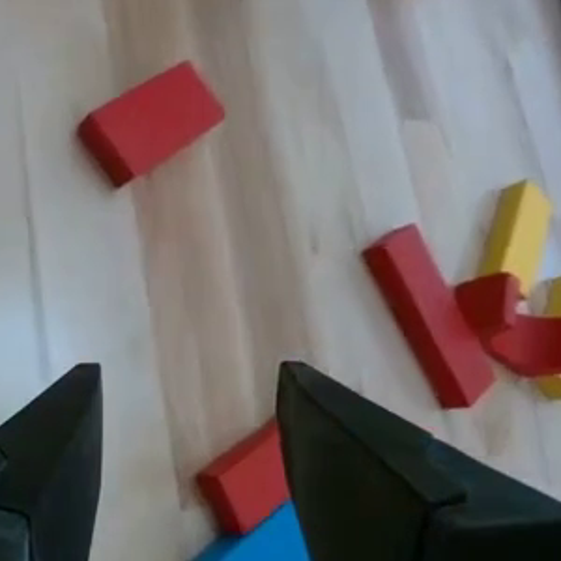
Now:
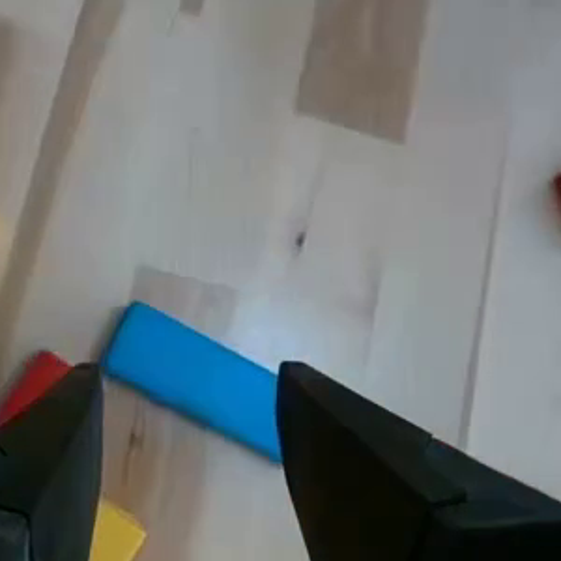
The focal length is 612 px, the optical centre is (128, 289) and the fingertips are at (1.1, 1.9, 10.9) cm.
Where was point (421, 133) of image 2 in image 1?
out of view
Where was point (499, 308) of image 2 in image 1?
[55, 275]
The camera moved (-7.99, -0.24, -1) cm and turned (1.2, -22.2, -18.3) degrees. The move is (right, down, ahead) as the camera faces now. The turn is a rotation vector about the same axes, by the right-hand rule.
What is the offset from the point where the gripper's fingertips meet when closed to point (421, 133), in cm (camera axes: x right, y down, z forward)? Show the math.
Same point in image 1: out of view, so can't triangulate
Depth by eye ≈ 23.8 cm
Right of the camera = (x - centre x) × depth / focal length = (421 - 128) × 23.8 / 612 = 11.4 cm
Down from the camera = (y - centre y) × depth / focal length = (133 - 289) × 23.8 / 612 = -6.1 cm
From the fingertips = (right, down, depth) - fingertips = (11.4, -6.1, 23.8) - (1.1, 1.9, 10.9) = (10.3, -8.0, 12.9) cm
Is that point where the fingertips would close? no
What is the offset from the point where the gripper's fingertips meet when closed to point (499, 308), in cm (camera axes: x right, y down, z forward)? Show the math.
Same point in image 1: (55, 275)
Lens distortion: small
Without the rotation = (55, 275) rotated by (-1.2, 22.2, 18.3) degrees = (299, 303)
Disparity in x = 299 - 499 = -200 px
Pixels from centre = 299 - 128 = 171 px
Depth = (focal length × move right - pixels from centre × move ahead) / disparity = (612 × (-7.99) - 171 × (-1)) / (-200) = (-4889.88 - (-171)) / (-200) = -4718.88 / (-200) = 23.6 cm
Right of the camera ≈ 14.5 cm
Down from the camera ≈ 0.8 cm
From the fingertips = (right, down, depth) - fingertips = (14.5, 0.8, 23.6) - (1.1, 1.9, 10.9) = (13.4, -1.1, 12.7) cm
Is that point where the fingertips would close? no
